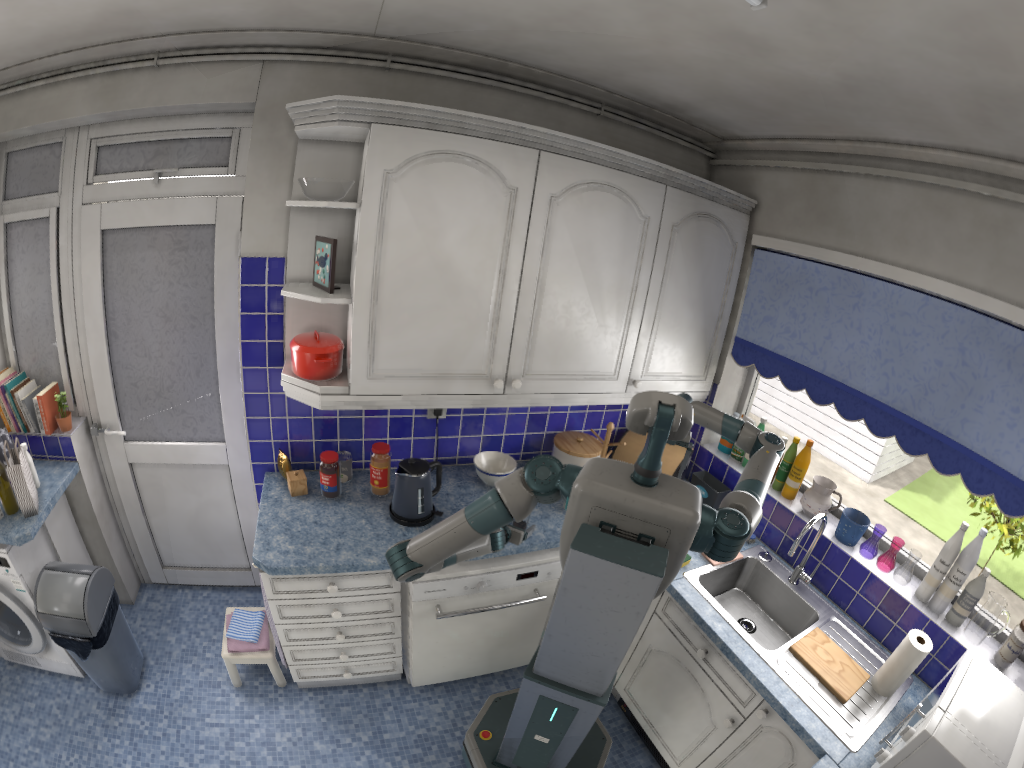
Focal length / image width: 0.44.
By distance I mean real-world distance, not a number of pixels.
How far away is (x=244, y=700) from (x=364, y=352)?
1.71 m

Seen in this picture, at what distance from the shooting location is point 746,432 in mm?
1285

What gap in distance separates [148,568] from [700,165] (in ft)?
12.02

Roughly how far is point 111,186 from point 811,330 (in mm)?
2930

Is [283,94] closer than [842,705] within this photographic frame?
No

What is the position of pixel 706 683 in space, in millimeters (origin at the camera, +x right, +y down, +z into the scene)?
(689, 1060, 1248)

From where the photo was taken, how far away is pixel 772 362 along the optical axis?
1.74 m

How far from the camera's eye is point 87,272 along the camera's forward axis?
125.6cm

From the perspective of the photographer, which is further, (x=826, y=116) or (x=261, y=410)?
(x=261, y=410)

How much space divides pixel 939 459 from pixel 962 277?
2.005 ft

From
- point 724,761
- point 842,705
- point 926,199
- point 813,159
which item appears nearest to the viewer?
point 842,705

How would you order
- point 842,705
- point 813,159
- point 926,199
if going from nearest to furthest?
point 842,705
point 926,199
point 813,159

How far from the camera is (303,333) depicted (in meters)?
1.51

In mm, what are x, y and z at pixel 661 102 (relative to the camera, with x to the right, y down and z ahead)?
(596, -1123, 1489)

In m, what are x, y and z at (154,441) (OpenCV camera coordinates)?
(-1.675, 0.269, 1.638)

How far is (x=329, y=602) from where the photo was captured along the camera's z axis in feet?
4.59

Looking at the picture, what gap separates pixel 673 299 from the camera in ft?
5.80

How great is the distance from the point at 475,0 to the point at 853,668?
2.33 m

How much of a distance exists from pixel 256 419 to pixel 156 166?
1.16 meters

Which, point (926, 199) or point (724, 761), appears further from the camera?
point (724, 761)

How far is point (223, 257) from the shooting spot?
1.50 m

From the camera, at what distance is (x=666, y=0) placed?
0.73 m

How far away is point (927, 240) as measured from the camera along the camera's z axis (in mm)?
1022
